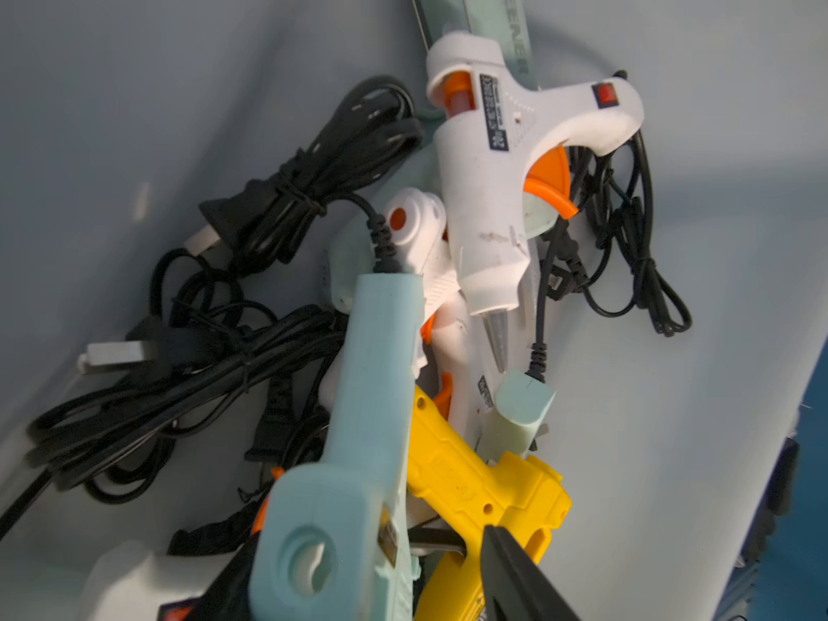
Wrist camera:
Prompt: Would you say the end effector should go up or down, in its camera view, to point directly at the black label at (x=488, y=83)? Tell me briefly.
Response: Move the hand up.

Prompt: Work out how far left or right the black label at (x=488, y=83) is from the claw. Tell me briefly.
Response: It's 0.040 metres right.

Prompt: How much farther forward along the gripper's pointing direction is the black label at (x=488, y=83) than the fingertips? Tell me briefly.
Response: 0.102 metres ahead.

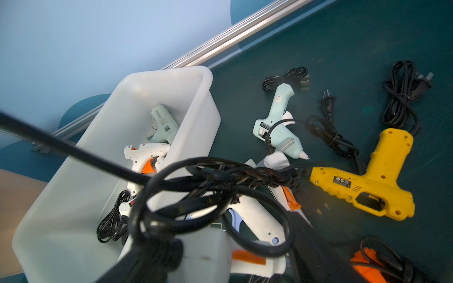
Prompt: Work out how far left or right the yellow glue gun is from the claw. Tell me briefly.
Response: It's 0.189 metres right.

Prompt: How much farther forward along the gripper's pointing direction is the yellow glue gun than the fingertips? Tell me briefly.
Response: 0.091 metres ahead.

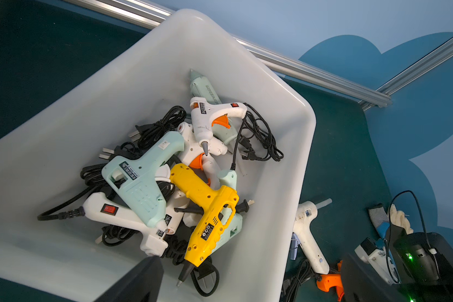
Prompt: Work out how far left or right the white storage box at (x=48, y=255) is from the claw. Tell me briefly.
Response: It's 0.182 metres left.

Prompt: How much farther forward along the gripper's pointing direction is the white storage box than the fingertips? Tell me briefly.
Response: 0.044 metres ahead.

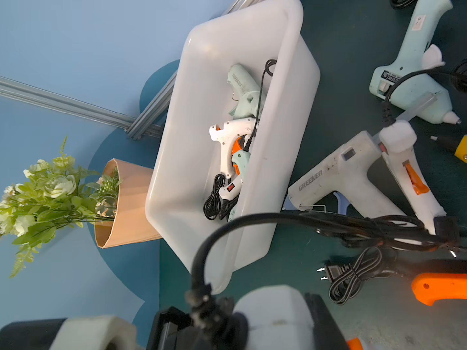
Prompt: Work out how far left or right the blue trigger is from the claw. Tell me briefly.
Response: It's 0.112 metres right.

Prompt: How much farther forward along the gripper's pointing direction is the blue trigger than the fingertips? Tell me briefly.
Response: 0.203 metres ahead.

